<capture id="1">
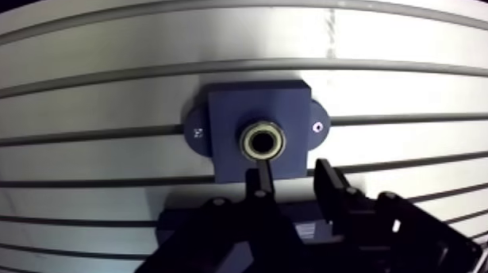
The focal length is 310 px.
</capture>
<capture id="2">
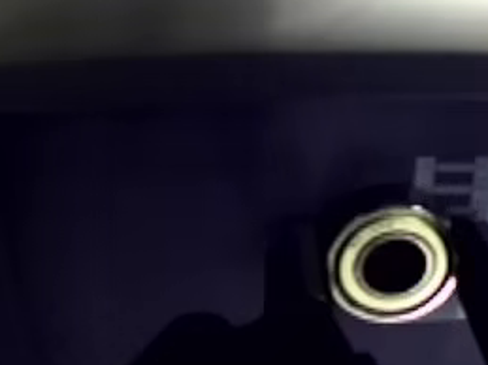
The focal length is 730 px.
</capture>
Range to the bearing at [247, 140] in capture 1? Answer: ~222 mm
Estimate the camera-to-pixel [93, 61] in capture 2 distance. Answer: ~168 mm
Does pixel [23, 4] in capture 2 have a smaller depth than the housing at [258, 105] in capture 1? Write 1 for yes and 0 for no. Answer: 1
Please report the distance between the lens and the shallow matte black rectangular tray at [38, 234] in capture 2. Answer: ~189 mm
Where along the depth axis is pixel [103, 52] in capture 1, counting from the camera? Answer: ~216 mm
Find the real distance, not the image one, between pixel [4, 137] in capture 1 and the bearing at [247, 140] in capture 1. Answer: ~242 mm
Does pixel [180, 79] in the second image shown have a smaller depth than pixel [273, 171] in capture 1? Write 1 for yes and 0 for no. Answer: 1
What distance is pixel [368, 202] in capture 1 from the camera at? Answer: ~128 mm
